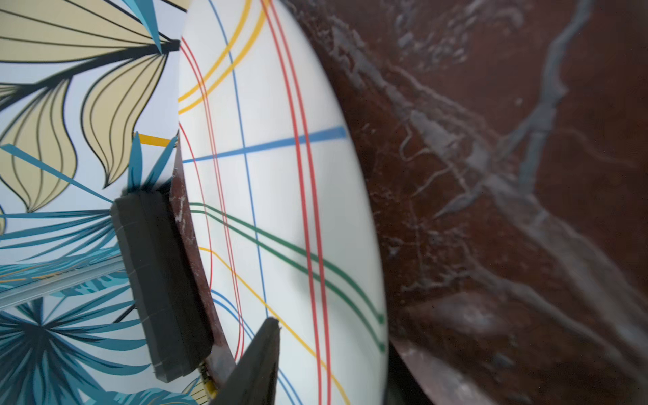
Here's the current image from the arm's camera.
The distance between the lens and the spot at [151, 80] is 23.6 centimetres.
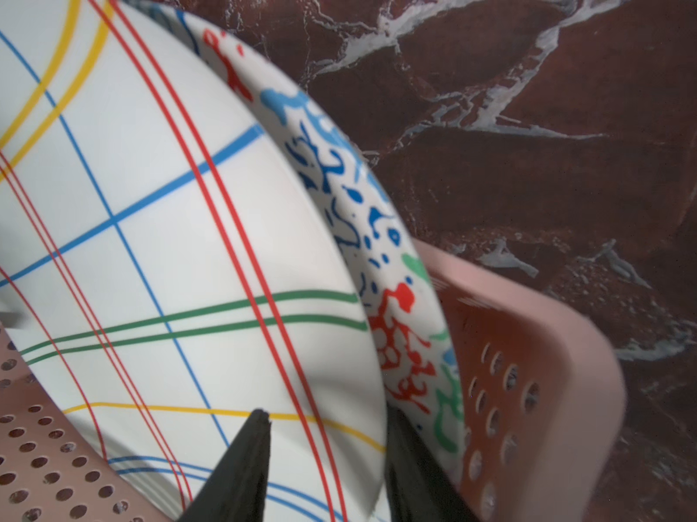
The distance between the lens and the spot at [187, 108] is 7.1 centimetres.
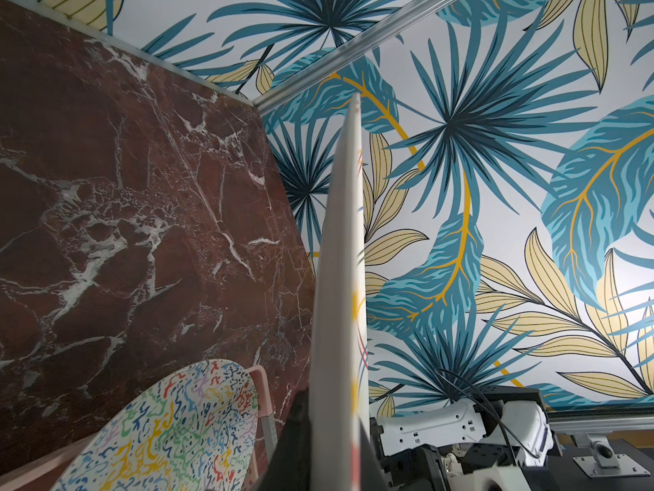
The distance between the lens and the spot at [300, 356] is 64.3 centimetres.
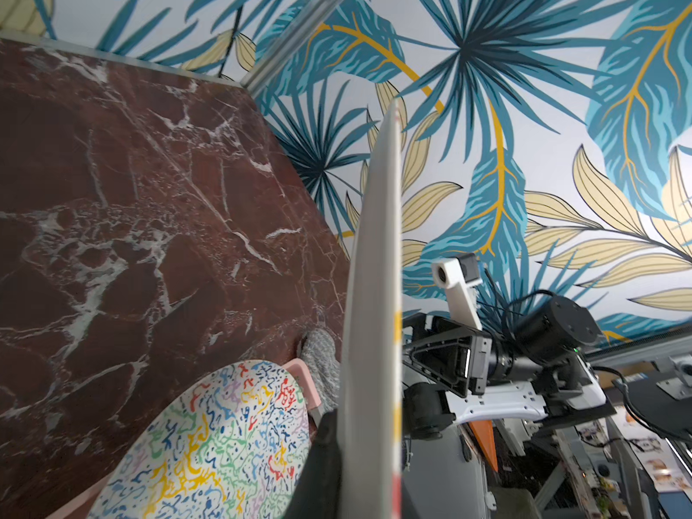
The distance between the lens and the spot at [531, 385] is 38.9 centimetres.
